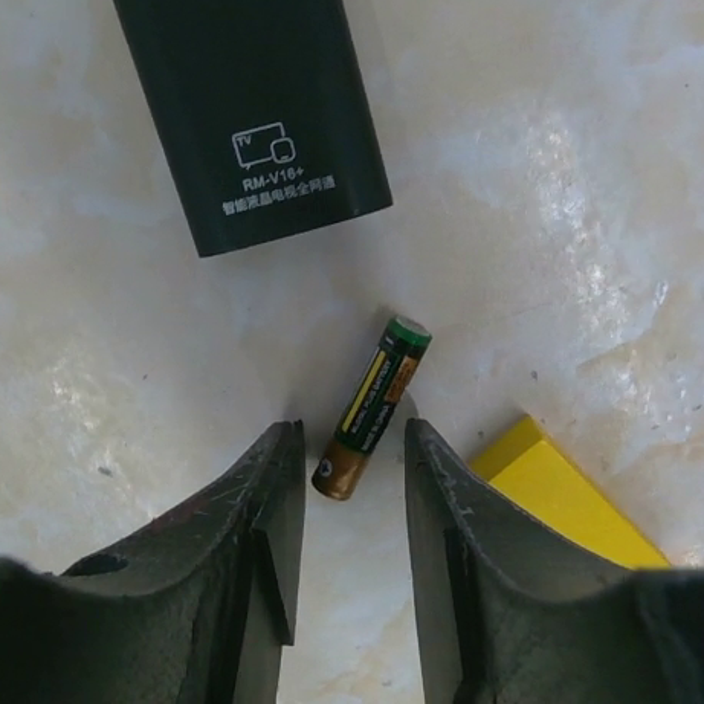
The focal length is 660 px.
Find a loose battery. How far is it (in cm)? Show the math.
Pixel: (368, 406)
Endpoints: (326, 496), (413, 323)
Size in the image = √((413 - 326)² + (496 - 323)²) = 194 px
True size ≈ 4.5 cm
Distance from the camera = focal length · true size / size in the image = 660 · 4.5 / 194 = 15.3 cm
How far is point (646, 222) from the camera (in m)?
0.137
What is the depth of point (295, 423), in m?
0.145
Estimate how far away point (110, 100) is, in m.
0.131
